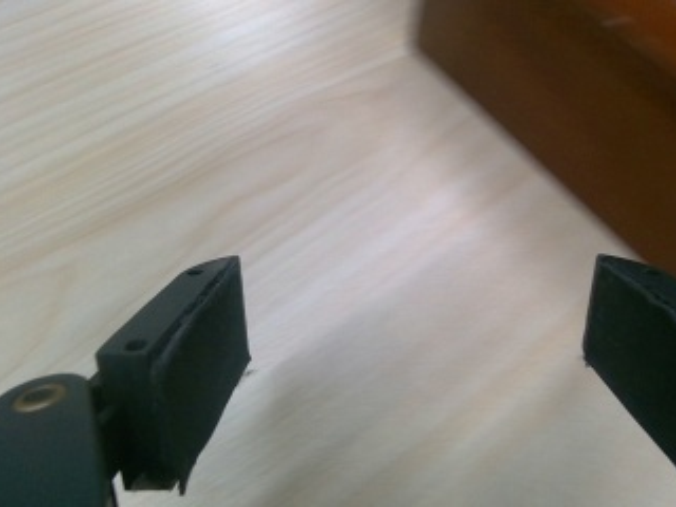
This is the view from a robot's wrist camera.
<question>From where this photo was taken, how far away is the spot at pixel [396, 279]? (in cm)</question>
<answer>14.9 centimeters</answer>
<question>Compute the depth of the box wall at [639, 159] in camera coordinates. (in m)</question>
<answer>0.128 meters</answer>
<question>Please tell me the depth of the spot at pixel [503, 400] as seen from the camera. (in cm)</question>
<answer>13.4 centimeters</answer>
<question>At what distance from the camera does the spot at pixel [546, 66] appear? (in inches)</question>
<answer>5.4 inches</answer>
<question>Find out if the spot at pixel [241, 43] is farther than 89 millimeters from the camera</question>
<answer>yes</answer>
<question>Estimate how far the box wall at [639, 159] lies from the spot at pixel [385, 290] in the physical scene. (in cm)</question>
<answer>8.5 centimeters</answer>
